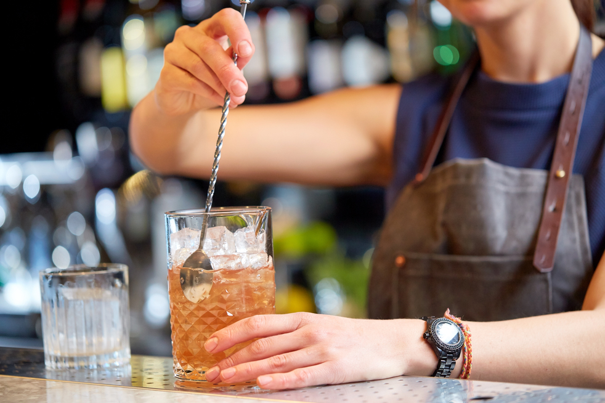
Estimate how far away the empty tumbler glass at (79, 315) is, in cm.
130.2
